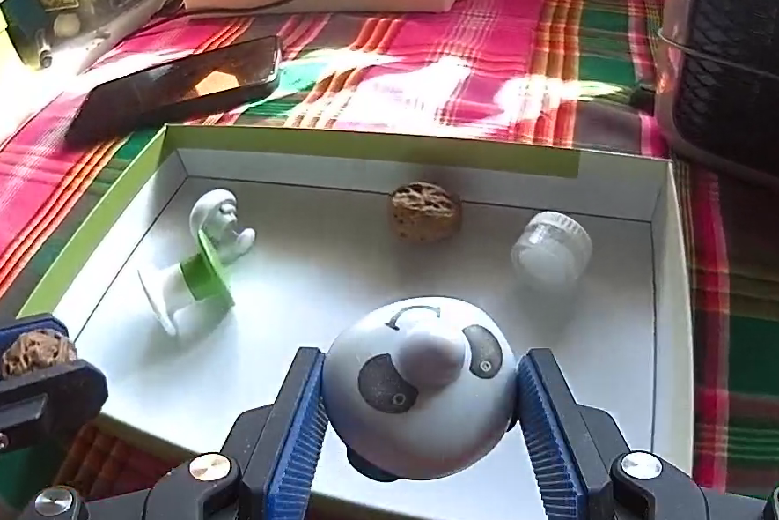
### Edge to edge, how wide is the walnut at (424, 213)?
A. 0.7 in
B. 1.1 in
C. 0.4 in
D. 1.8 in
B

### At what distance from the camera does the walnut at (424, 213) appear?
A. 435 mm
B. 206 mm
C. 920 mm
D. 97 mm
B

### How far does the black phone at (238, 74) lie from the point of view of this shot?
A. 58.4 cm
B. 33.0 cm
B

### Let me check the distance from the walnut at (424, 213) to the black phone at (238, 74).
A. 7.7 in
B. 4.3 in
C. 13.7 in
A

